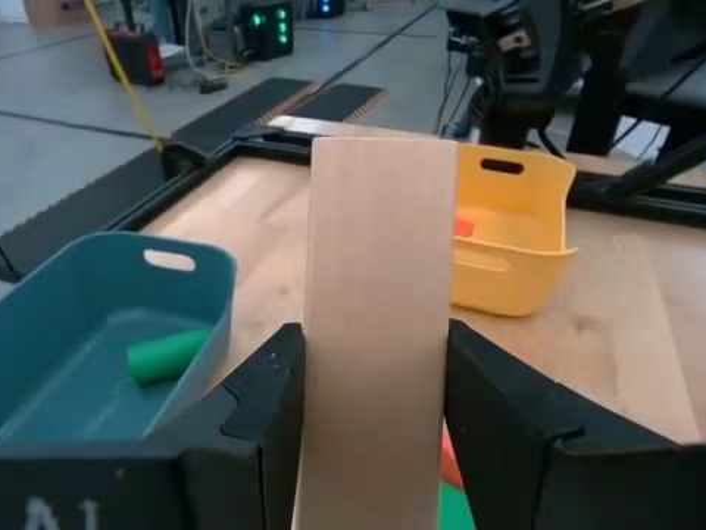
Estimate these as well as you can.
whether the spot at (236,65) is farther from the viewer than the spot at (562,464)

Yep

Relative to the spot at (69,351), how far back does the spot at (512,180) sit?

The front-to-back separation from the spot at (69,351) back to the spot at (512,180) is 6.4 inches.

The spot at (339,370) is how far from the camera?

Measured from the camera, the spot at (339,370) is 3.9 inches away.

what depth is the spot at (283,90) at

The distance between the lens and the spot at (283,90) is 137.7 inches.

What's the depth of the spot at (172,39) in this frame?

The estimated depth of the spot at (172,39) from the camera is 152.6 inches.

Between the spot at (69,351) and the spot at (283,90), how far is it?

The estimated distance from the spot at (69,351) to the spot at (283,90) is 135.1 inches.

